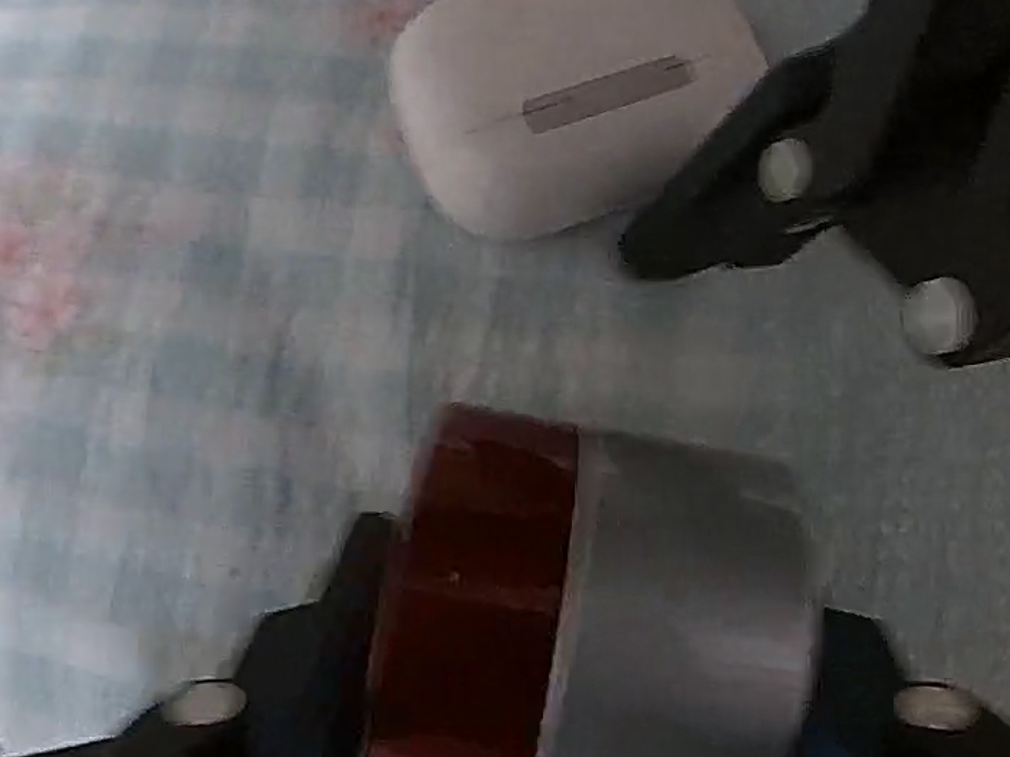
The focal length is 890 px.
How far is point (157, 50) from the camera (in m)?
0.136
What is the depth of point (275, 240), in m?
0.125
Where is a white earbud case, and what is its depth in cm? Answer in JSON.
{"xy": [572, 104], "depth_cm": 11.7}
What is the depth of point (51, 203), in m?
0.125
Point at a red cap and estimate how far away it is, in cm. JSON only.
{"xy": [470, 635], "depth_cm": 7.9}
